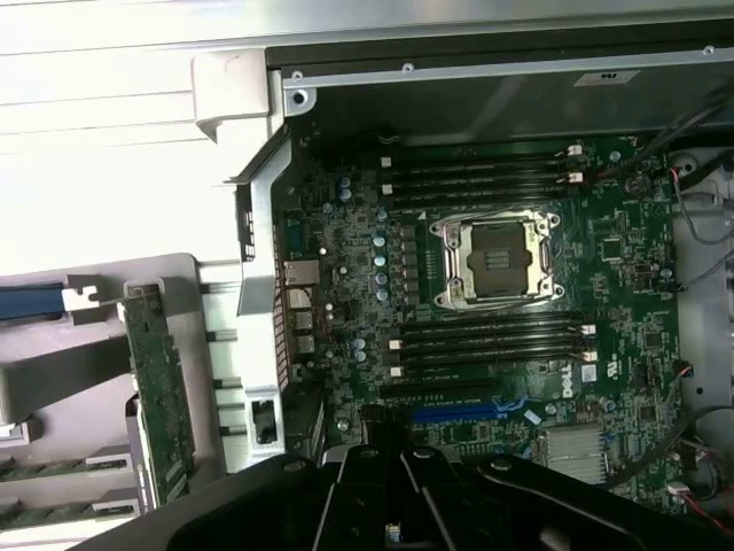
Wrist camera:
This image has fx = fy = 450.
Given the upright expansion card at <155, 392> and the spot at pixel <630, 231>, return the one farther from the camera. The spot at pixel <630, 231> is further.
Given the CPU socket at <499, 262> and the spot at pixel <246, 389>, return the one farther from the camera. The CPU socket at <499, 262> is further.
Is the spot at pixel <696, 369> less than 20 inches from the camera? Yes.
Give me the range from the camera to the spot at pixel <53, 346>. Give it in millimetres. Looks like 360 millimetres.
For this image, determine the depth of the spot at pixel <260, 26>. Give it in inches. I'd say 14.4 inches.
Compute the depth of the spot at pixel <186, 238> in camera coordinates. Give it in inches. The depth is 14.6 inches.
